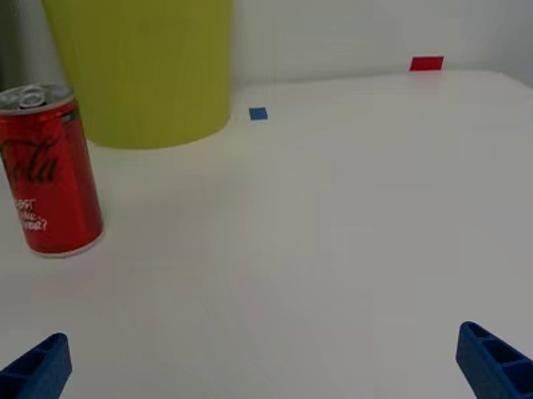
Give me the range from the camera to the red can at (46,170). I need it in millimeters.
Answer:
321 millimeters.
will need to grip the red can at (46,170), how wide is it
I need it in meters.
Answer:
0.050 meters.
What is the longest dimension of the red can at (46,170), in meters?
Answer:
0.114 meters.
